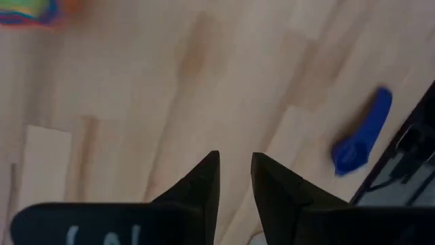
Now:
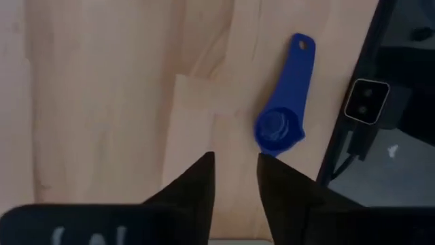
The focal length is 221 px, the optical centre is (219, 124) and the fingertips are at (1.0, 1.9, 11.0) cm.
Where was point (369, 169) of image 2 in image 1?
[407, 191]
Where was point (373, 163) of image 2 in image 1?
[412, 187]
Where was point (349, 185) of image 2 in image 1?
[383, 199]
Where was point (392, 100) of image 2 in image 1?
out of view
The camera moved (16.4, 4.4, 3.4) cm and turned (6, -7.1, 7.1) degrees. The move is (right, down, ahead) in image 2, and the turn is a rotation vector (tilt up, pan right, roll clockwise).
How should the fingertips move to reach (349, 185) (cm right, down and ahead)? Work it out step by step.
Same point in image 1: (383, 199)
Lens distortion: small
Corrected for the turn = (383, 199) rotated by (-6, 7.1, -7.1) degrees = (450, 210)
Shift in x = 450 - 349 = 101 px
Pixels from centre = 450 - 219 = 231 px
Depth = (focal length · move right - pixels from centre · move ahead) / shift = (221 · 16.4 - 231 · 3.4) / 101 = (3624.4 - 785.4) / 101 = 2839 / 101 = 28.1 cm
Right of the camera ≈ 16.7 cm
Down from the camera ≈ 7.8 cm
From the fingertips = (right, down, depth) - fingertips = (16.7, 7.8, 28.1) - (1.0, 1.9, 11.0) = (15.7, 5.9, 17.1) cm
Would closing now pinch that exact spot? no
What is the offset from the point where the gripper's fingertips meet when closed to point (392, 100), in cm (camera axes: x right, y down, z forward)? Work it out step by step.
Same point in image 1: out of view, so can't triangulate
Estimated depth ≈ 21.0 cm
Right of the camera ≈ 16.7 cm
Down from the camera ≈ -2.3 cm
From the fingertips = (right, down, depth) - fingertips = (16.7, -2.3, 21.0) - (1.0, 1.9, 11.0) = (15.7, -4.2, 10.0) cm
Would closing now pinch that exact spot? no
